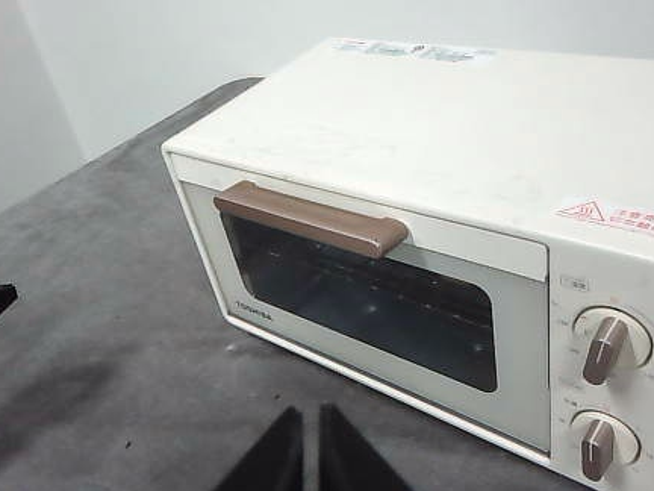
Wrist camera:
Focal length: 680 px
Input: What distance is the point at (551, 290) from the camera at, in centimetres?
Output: Approximately 34.3 centimetres
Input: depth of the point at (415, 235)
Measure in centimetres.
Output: Approximately 38.5 centimetres
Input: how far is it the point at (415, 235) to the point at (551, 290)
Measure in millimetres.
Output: Approximately 80 millimetres
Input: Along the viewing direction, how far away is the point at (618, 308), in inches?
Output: Approximately 12.7 inches
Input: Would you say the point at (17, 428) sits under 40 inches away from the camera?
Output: Yep
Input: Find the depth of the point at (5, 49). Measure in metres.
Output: Approximately 1.496 metres
